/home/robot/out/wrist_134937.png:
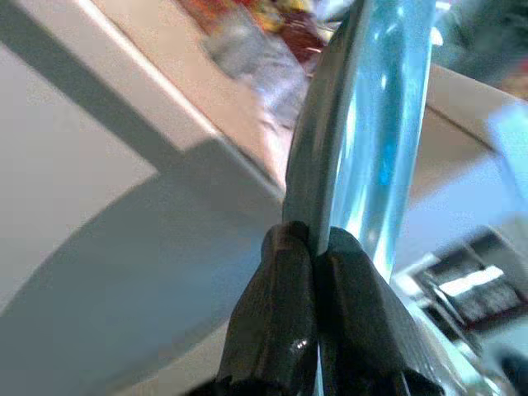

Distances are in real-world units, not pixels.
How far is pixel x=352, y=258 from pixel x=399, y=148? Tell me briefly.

Around 15.7 cm, point to point.

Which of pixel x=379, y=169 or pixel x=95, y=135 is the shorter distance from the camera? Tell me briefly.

Should be pixel x=379, y=169.

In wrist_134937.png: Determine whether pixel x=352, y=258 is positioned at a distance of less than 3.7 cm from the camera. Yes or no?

No.

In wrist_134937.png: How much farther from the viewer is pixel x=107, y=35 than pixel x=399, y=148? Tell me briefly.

About 4.9 cm further away.

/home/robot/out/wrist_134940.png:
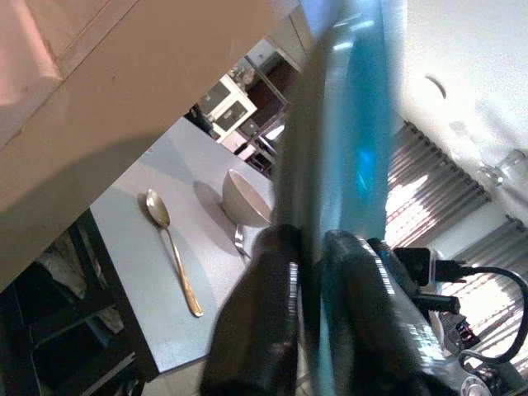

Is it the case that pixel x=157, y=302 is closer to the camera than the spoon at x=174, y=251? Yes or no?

Yes.

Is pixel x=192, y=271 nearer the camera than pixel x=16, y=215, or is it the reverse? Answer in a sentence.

It's pixel x=16, y=215.

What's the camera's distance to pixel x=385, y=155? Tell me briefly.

About 21.1 cm.

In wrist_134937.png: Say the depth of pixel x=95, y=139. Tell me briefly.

Looks like 31.5 cm.

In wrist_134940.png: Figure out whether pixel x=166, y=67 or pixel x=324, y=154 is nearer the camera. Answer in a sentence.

The closer one is pixel x=324, y=154.

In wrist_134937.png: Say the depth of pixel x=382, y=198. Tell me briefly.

About 21.3 cm from the camera.

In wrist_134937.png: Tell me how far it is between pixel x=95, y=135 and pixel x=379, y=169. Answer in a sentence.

I'd say 25.6 cm.

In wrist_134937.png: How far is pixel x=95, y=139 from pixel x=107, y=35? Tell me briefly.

roughly 9.8 cm

